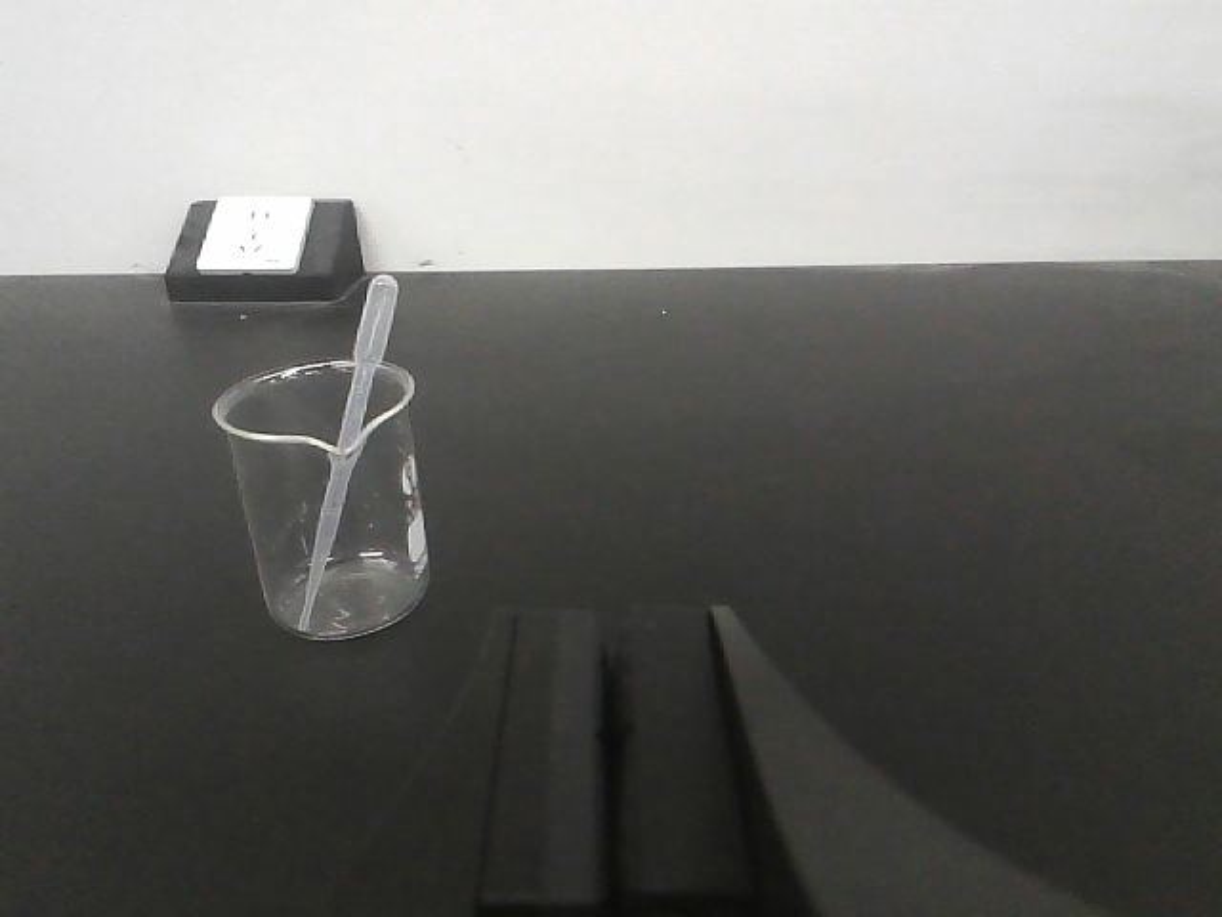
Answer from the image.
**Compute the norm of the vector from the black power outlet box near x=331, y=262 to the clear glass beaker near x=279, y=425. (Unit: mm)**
about 450 mm

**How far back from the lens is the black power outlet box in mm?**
about 820 mm

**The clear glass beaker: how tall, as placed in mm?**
about 97 mm

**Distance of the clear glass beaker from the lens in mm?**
about 405 mm

